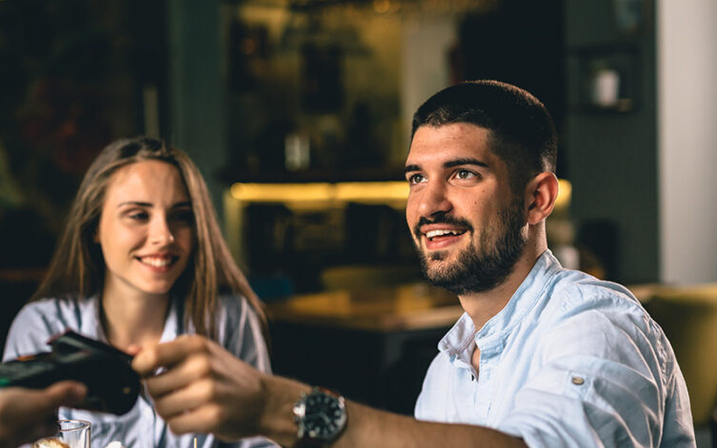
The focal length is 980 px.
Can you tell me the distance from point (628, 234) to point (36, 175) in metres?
4.59

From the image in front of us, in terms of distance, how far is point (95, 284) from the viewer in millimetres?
2502

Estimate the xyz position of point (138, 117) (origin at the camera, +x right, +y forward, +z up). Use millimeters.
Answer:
(-1873, 8323, 911)

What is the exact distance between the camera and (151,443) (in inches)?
84.6

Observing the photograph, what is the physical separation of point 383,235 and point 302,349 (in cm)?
325

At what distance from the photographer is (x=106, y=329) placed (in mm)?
2431

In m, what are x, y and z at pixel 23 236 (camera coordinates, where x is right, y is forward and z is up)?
(-2.51, 7.25, -0.09)

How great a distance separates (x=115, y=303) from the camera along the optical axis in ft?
8.03

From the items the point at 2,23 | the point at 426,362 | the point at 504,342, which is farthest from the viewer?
the point at 2,23

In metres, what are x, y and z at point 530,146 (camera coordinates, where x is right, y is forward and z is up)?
(0.27, 1.58, 0.12)

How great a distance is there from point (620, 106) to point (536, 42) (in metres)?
2.16

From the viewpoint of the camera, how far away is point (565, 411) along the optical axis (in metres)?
1.14

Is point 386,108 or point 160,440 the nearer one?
point 160,440

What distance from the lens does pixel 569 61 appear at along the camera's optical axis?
18.2 ft

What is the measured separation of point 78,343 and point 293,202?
726 cm

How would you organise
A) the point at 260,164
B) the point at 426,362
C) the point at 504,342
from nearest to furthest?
the point at 504,342
the point at 426,362
the point at 260,164

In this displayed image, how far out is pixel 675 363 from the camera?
141 centimetres

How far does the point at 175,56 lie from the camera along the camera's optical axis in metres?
8.49

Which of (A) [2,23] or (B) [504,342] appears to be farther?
(A) [2,23]

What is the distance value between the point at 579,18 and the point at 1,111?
14.2ft

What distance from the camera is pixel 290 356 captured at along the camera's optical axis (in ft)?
14.8

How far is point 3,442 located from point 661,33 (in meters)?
4.70

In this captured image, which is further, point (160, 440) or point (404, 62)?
point (404, 62)
